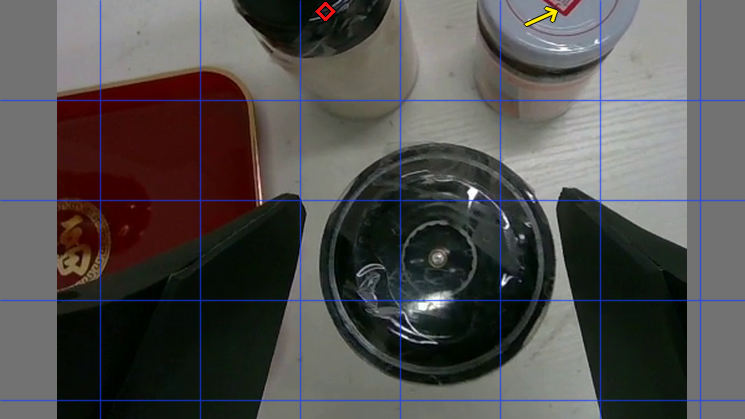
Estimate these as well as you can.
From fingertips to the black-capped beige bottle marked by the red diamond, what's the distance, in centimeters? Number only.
7.6
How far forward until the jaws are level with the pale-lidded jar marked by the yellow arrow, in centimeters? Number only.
7.3
